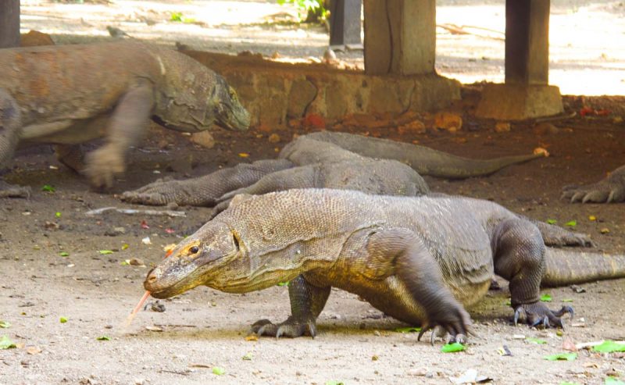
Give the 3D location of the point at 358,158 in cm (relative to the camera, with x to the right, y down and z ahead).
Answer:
(32, -23, 1331)

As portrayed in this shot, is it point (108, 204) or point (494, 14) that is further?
point (494, 14)

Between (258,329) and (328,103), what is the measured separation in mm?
11582

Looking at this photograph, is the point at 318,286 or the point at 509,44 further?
the point at 509,44

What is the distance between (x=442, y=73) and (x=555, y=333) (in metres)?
15.3

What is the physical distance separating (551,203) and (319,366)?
7.91 metres

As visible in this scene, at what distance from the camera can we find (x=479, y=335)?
7.39m

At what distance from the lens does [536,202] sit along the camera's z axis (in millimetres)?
13906

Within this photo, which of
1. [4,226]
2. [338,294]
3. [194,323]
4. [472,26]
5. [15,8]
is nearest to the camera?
[194,323]

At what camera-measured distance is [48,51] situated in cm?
1424

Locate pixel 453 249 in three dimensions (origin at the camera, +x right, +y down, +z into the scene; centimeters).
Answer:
(56, 23, 775)

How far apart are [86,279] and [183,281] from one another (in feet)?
10.8

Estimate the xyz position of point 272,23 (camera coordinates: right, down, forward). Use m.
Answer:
(-0.68, -2.87, 33.28)

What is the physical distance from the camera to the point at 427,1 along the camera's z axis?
1972 centimetres

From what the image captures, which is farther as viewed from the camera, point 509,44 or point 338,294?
point 509,44

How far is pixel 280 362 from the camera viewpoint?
6.25 m

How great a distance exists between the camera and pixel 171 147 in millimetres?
17812

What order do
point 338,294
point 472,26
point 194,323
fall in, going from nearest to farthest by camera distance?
point 194,323
point 338,294
point 472,26

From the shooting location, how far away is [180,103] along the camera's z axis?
15469 millimetres

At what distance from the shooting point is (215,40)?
91.9ft

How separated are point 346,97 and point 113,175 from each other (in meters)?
5.09

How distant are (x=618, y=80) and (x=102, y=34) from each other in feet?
26.2

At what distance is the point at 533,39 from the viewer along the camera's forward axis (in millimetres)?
19141
